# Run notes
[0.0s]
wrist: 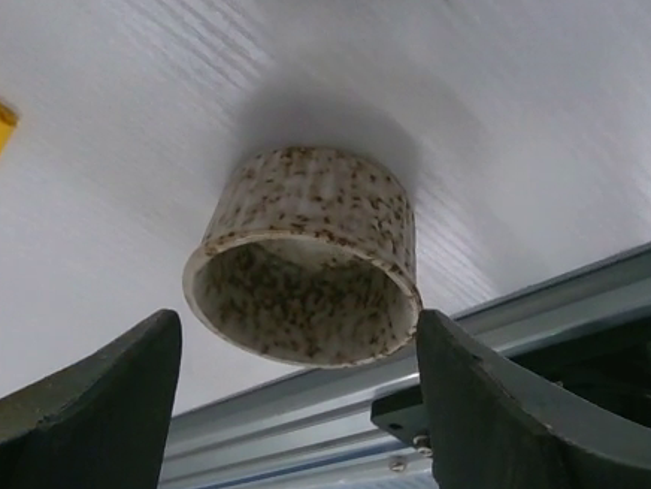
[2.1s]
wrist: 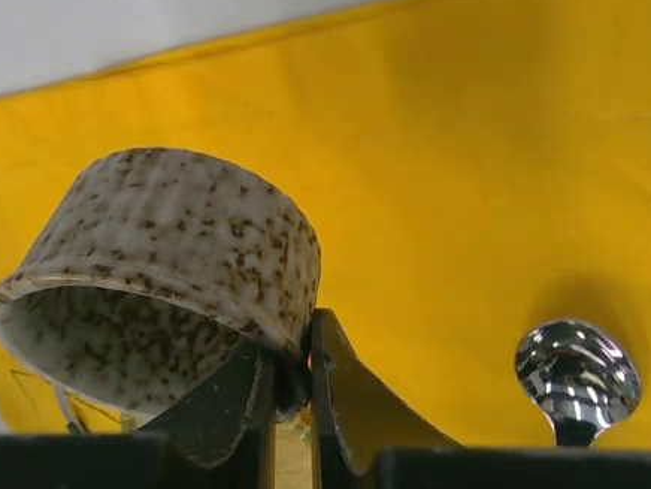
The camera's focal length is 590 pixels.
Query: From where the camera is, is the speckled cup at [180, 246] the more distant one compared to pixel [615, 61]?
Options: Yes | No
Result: No
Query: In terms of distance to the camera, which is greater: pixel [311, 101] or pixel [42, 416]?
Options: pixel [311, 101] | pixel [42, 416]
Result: pixel [42, 416]
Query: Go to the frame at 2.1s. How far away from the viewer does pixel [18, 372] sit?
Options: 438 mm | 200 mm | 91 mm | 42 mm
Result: 438 mm
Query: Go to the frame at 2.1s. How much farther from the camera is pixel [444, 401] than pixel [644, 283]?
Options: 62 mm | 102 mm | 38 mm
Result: 62 mm
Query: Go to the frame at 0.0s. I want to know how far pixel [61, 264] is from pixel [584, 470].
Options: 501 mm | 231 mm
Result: 231 mm
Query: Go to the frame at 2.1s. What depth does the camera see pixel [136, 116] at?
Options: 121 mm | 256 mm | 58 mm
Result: 256 mm
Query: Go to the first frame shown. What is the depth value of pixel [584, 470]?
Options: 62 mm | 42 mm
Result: 62 mm
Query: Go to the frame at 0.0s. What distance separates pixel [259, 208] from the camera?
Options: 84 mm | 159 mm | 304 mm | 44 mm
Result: 159 mm
